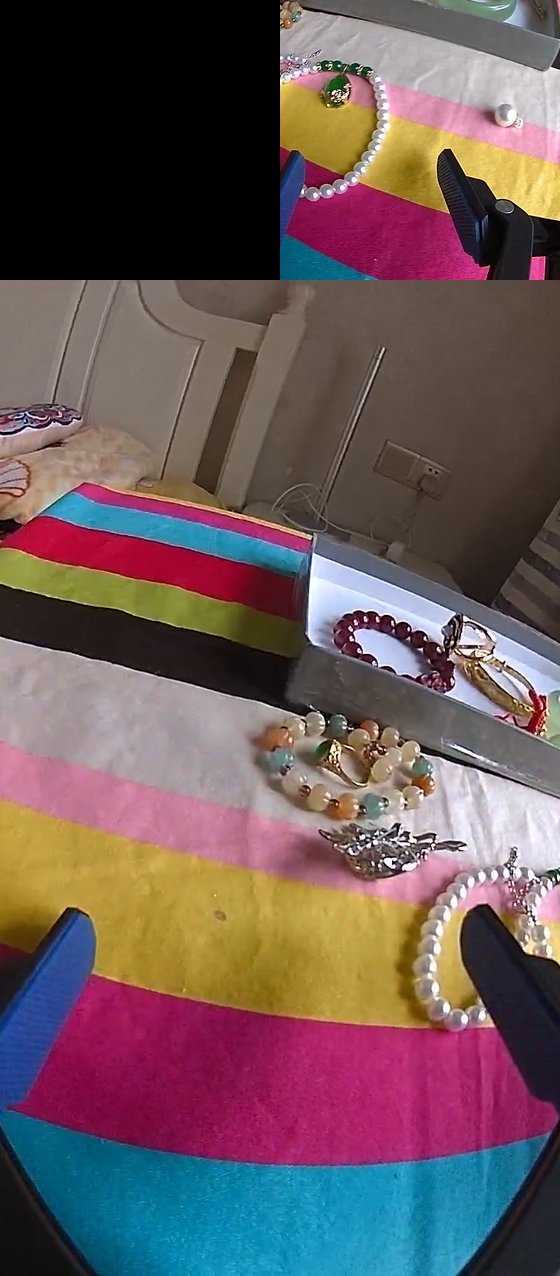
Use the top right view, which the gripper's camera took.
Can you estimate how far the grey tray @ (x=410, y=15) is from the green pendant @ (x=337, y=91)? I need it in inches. 3.2
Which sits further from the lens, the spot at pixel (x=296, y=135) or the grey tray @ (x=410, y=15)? grey tray @ (x=410, y=15)
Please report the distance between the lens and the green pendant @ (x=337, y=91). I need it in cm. 15.3
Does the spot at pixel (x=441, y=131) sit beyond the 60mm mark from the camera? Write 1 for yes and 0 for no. 1
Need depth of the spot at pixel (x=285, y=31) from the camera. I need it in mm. 190
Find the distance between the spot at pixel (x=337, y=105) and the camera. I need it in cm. 15.3
